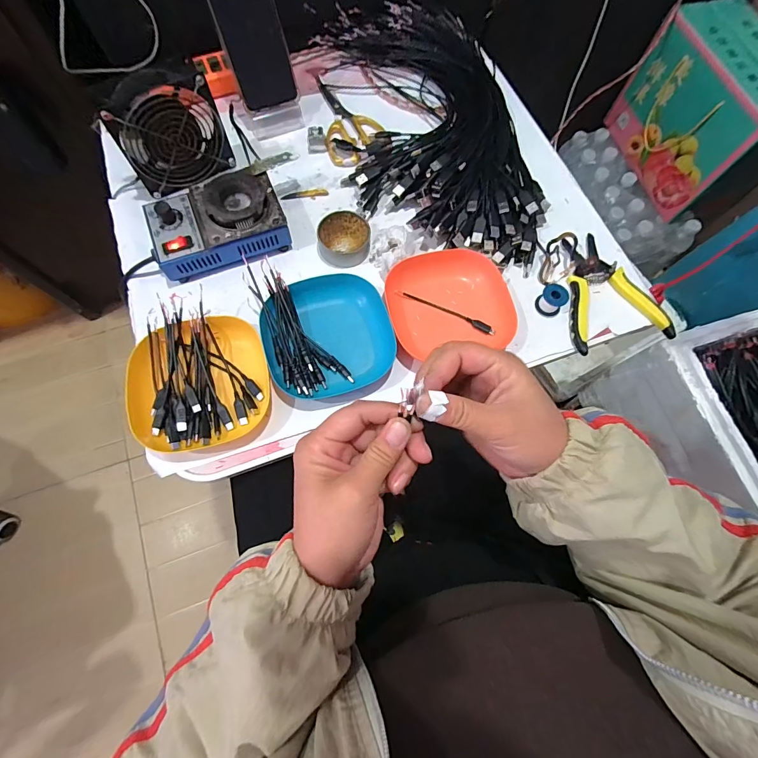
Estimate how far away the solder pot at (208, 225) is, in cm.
46.0
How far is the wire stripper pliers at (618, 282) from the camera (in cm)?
47.3
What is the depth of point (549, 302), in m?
0.448
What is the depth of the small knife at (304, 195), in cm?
51.8
